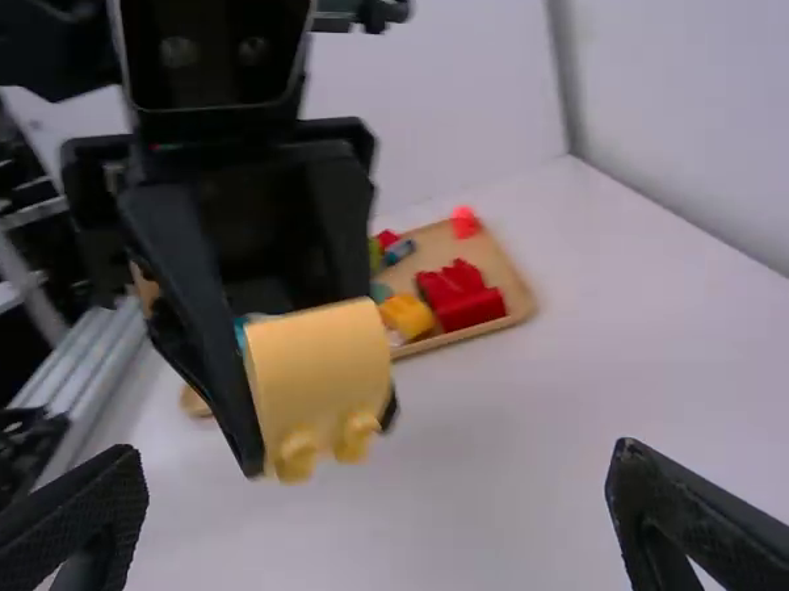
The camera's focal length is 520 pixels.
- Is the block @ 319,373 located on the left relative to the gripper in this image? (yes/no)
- yes
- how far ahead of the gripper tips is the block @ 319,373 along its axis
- 2.9 cm
